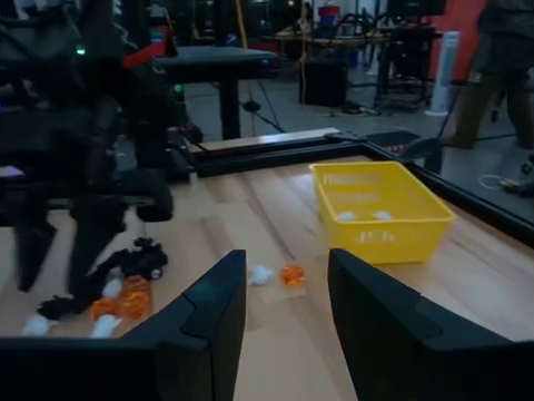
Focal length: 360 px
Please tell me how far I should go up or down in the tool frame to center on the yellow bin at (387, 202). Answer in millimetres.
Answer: Move the gripper 105 millimetres down.
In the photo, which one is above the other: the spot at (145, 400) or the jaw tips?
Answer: In the photo, the jaw tips are above the spot at (145, 400).
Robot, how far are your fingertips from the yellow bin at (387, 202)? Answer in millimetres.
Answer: Around 383 millimetres to the yellow bin at (387, 202).
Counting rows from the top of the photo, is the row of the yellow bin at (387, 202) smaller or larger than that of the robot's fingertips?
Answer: The row number is smaller for the yellow bin at (387, 202).
